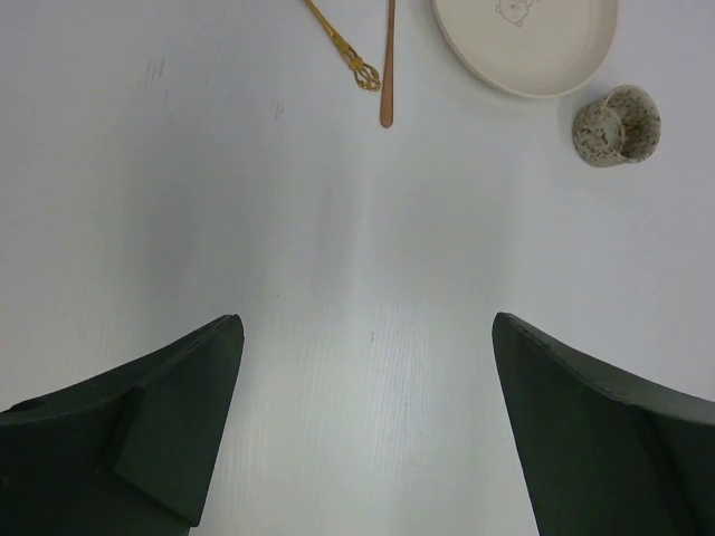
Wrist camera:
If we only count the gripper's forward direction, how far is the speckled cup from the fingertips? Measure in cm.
Roughly 30.9 cm
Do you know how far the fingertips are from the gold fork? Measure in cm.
Roughly 28.0 cm
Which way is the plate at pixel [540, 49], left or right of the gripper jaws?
Right
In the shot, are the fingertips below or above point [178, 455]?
Above
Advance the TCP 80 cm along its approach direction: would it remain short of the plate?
Nope
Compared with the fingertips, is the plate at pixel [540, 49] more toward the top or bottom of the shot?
Top
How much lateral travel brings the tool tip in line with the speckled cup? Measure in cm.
25.2 cm to the right
